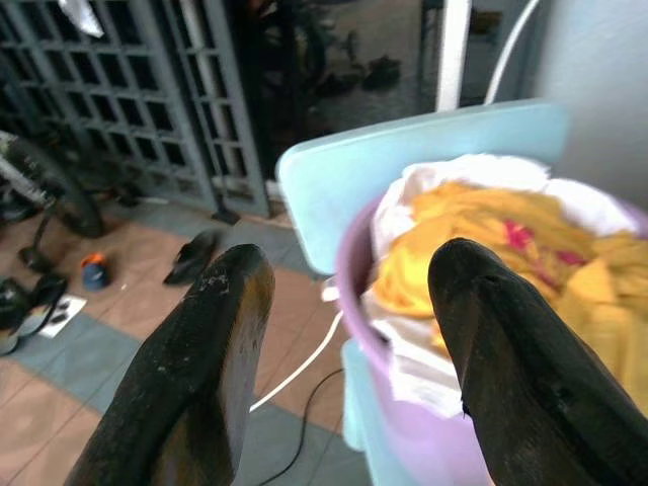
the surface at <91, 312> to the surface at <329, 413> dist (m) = 0.729
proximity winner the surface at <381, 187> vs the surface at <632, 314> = surface at <632, 314>
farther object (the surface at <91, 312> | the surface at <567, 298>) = surface at <91, 312>
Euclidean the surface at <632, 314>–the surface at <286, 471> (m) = 0.743
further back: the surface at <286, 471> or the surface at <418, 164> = surface at <286, 471>
